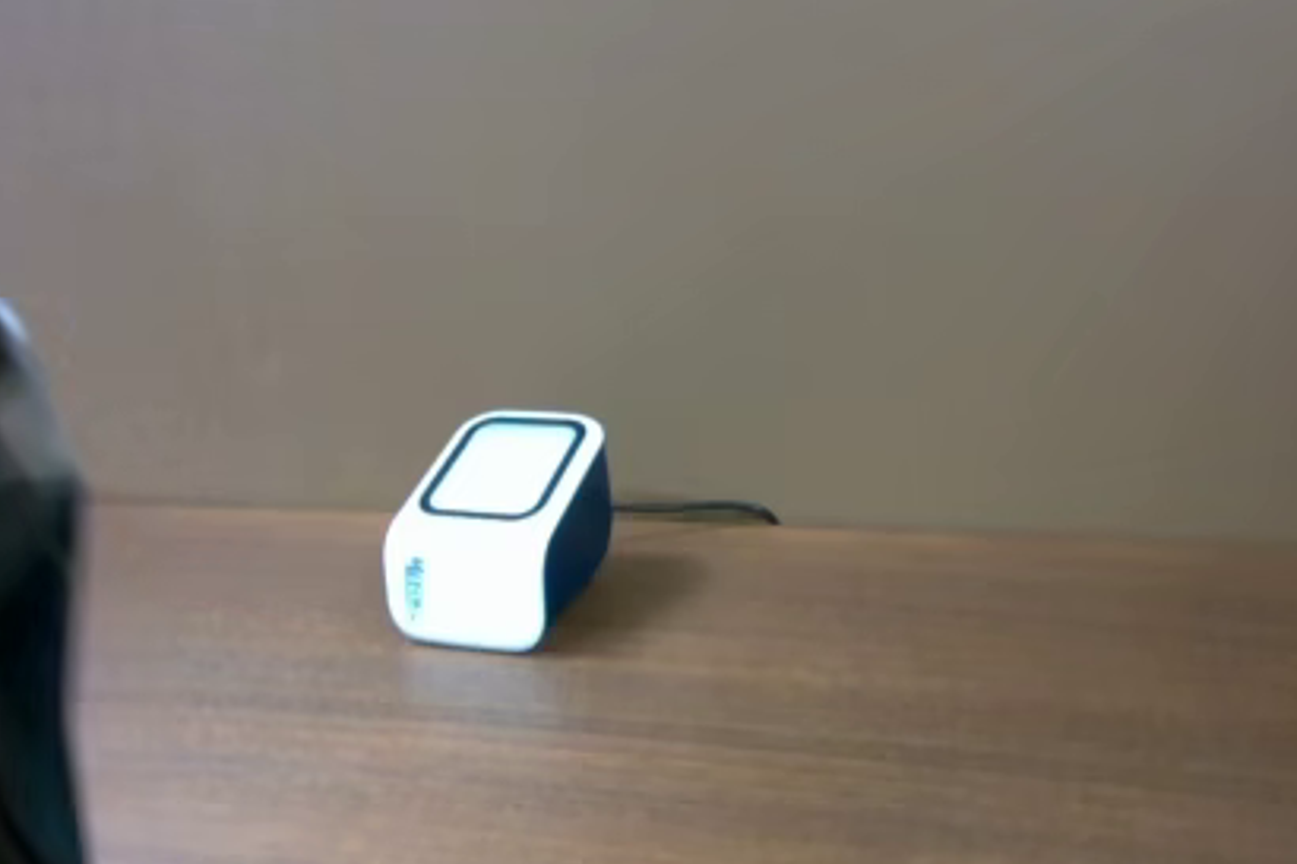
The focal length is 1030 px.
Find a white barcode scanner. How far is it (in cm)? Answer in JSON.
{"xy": [501, 530], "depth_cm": 49.9}
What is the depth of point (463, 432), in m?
0.562
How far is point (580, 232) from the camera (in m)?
0.585
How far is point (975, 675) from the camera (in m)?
0.477
